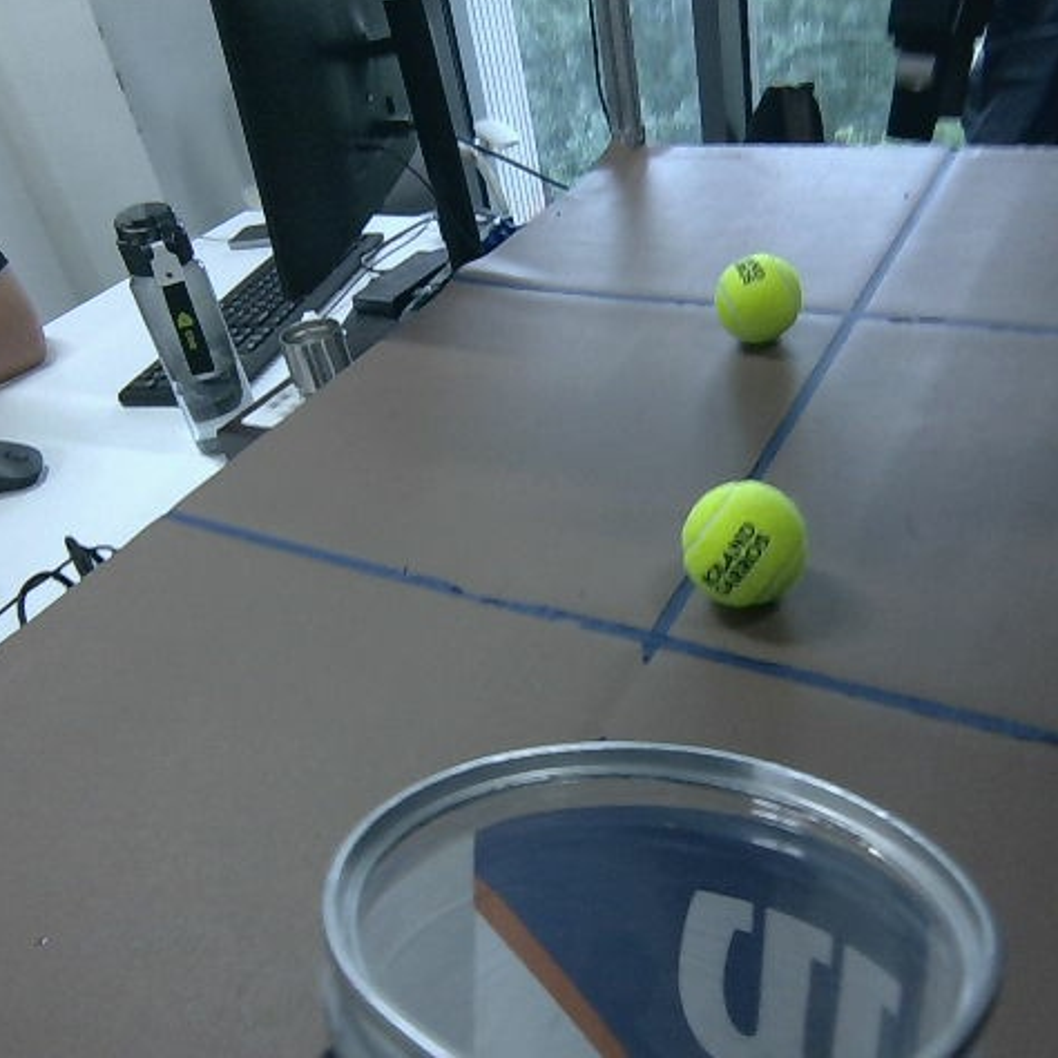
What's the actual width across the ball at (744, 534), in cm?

About 6.7 cm.

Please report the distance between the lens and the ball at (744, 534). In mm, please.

About 555 mm.

